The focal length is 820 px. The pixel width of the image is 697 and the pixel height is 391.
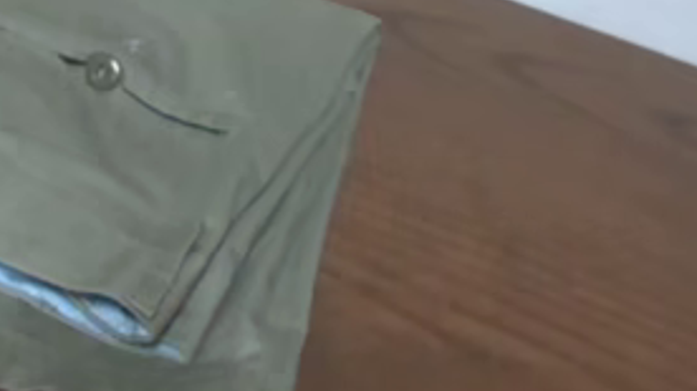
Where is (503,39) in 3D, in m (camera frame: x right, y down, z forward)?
(0.105, -0.106, 0.547)

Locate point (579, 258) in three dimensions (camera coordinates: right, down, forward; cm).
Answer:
(10.9, 2.9, 39.2)

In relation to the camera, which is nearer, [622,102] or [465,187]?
[465,187]

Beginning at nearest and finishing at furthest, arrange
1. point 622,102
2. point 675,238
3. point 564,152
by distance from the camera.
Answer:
point 675,238 → point 564,152 → point 622,102

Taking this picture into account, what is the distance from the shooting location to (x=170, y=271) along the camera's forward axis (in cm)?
27.9

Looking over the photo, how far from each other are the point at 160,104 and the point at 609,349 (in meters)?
0.21

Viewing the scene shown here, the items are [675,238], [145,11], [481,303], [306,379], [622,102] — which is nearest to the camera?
[306,379]

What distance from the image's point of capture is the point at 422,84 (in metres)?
0.47

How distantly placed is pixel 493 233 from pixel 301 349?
0.409 ft

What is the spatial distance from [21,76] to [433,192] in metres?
0.19

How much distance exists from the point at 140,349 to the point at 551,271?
196 millimetres

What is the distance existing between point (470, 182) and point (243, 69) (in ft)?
0.41

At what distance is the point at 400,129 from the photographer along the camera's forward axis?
16.89 inches

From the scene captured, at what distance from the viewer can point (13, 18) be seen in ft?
1.13

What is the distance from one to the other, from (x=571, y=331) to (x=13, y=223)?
8.86 inches

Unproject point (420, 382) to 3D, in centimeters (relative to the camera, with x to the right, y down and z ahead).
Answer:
(2.6, 6.7, 31.0)

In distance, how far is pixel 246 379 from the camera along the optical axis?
0.894ft

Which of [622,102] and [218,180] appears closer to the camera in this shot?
[218,180]

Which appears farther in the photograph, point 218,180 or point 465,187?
point 465,187

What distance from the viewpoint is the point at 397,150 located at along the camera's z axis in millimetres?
414

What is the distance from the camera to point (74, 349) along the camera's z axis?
0.26 meters

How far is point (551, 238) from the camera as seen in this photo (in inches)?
15.66

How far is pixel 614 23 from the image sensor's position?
1.961 ft
